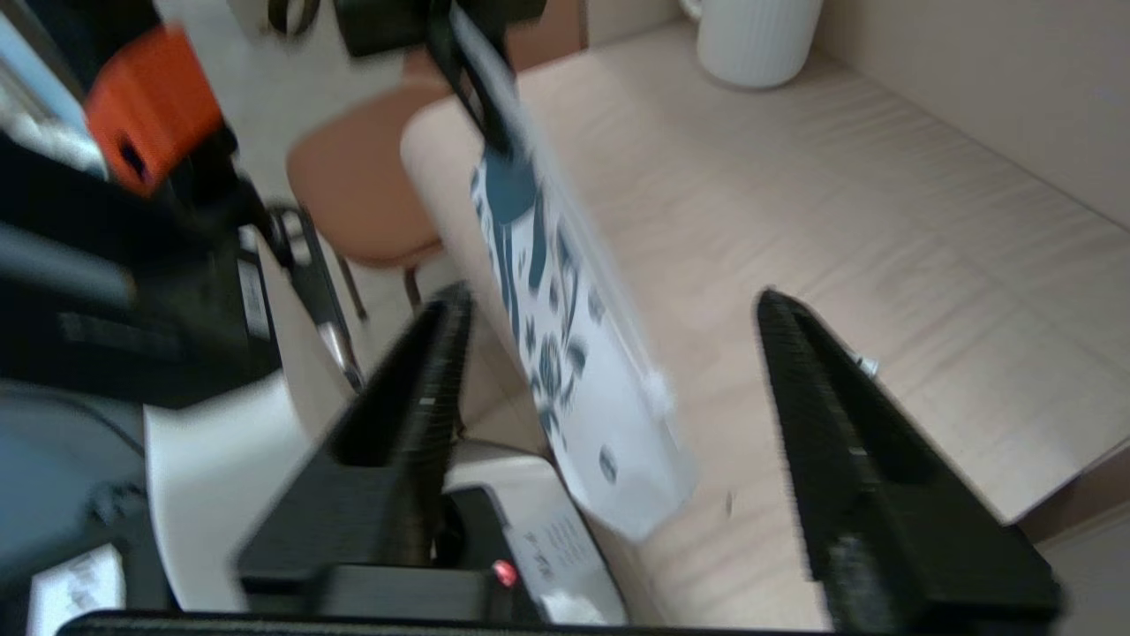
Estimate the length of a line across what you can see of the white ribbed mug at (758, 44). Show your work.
Actual span ≈ 9.0 cm
Opposite edges: (696, 44), (811, 44)
Span in pixels = 811 - 696 = 115 px
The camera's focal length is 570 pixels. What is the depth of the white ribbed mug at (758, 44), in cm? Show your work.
Depth = focal length · actual span / span in pixels = 570 · 9.0 / 115 = 44.6 cm
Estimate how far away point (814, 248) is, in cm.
36.4
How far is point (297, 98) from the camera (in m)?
2.150
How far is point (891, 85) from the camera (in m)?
0.459
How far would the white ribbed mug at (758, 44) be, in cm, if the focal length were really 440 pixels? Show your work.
Depth = focal length · actual span / span in pixels = 440 · 9.0 / 115 = 34.4 cm
